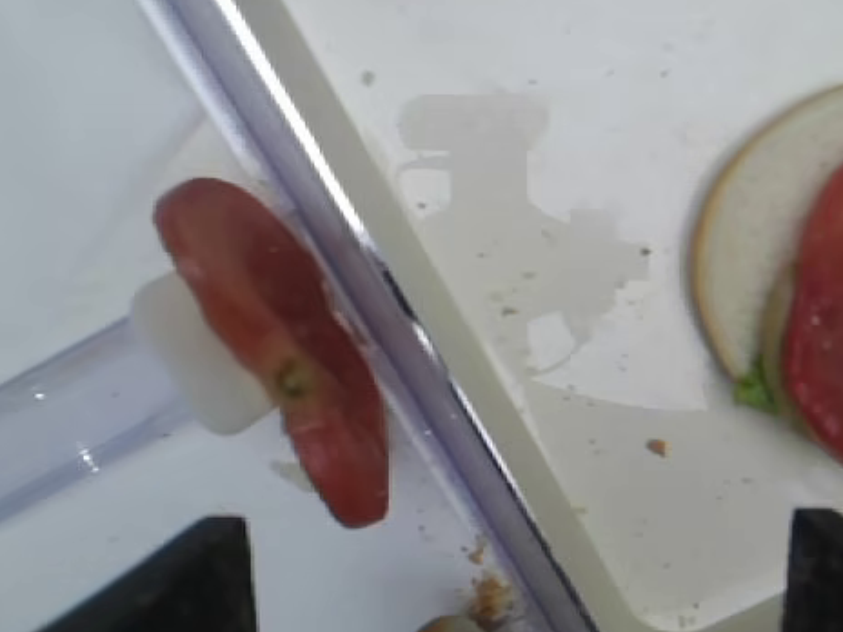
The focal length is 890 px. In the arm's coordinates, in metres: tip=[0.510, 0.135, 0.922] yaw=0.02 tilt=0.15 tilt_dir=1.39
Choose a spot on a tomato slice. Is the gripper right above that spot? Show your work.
Tomato slice: at (255, 280)
Spot straight below the gripper: (499, 356)
Gap right in the picture ≈ -0.054 m
Gap up in the picture ≈ 0.030 m
Picture right, in the arm's axes = (cos(yaw), sin(yaw)) = (cos(0.02), sin(0.02)) = (1.000, 0.020)
Picture up, in the arm's axes = (-sin(yaw), cos(yaw)) = (-0.020, 1.000)
Move = gap right * picture right + gap up * picture up = -0.054 * (1.000, 0.020) + 0.030 * (-0.020, 1.000) = (-0.055, 0.029) m
Goal = tip + move = (0.510, 0.135) + (-0.055, 0.029) = (0.455, 0.164) m
Length of the move = sqrt((-0.055)^2 + 0.029^2) = 0.062 m
Lined up (within 0.02 m)? 0.062 >= 0.02, so no
